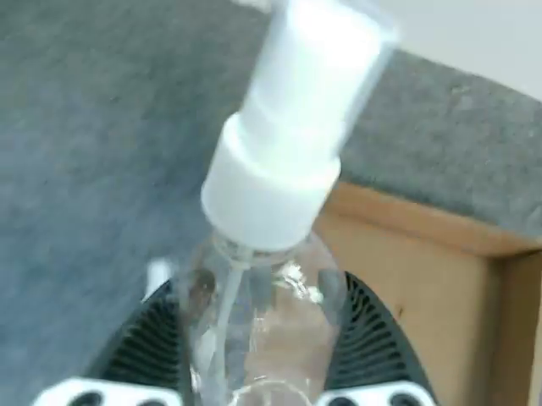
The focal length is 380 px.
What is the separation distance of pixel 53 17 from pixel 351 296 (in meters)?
0.415

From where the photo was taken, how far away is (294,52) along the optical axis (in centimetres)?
6.2

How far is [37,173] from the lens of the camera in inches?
12.25

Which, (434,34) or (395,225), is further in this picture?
(434,34)

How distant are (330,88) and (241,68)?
0.979 ft

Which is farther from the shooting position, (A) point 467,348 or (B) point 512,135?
(B) point 512,135

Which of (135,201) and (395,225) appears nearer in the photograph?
(395,225)

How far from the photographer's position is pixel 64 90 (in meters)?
0.339

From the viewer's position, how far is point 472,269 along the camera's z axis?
0.265m

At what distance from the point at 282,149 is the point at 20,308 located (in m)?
0.290

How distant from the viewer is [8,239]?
11.51 inches

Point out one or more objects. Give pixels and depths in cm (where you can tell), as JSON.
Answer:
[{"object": "cardboard box", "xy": [414, 279], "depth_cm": 26.6}, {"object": "clear bottle", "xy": [271, 291]}]

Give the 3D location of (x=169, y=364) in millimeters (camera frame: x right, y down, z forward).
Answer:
(-25, 36, 86)

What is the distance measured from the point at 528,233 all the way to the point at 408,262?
9.0 centimetres

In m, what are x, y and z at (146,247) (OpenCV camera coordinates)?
(-0.100, 0.033, 0.285)

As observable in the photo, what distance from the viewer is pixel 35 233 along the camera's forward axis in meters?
0.293

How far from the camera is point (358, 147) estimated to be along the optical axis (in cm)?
30.7

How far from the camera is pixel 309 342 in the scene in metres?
0.100
